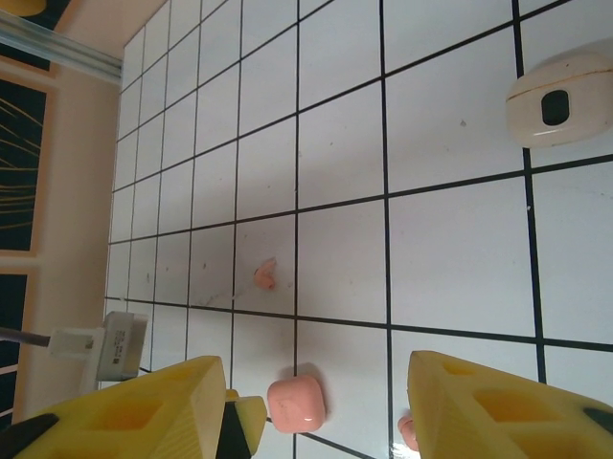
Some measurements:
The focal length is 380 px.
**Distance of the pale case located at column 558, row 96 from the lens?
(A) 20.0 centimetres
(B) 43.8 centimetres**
A

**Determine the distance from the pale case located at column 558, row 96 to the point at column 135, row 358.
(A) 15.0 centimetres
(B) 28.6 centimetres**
B

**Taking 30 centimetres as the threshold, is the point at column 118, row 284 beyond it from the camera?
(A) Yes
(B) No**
A

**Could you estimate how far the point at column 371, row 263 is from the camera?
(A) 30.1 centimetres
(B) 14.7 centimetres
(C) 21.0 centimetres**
A

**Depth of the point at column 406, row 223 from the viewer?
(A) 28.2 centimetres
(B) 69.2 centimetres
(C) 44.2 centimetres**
A

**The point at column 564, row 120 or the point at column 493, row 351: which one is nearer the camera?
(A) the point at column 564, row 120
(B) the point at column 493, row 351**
A

